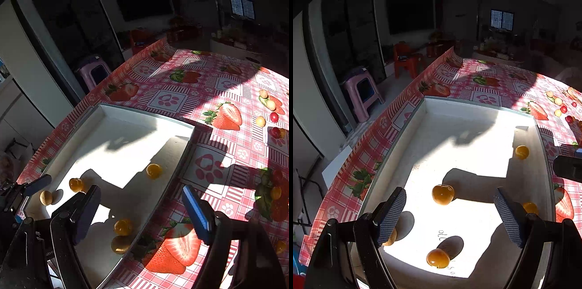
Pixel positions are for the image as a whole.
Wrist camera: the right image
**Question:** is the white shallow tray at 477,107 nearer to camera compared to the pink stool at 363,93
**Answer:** Yes.

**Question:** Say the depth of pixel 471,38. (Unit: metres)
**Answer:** About 2.477 metres from the camera.

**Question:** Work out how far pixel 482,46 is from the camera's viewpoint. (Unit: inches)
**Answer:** Roughly 58.6 inches from the viewpoint.

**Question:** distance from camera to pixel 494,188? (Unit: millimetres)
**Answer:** Pixel 494,188 sits about 159 millimetres away.

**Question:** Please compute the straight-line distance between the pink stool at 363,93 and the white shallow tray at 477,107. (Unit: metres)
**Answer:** Estimated: 1.323 metres.

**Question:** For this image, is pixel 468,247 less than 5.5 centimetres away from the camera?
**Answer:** No.

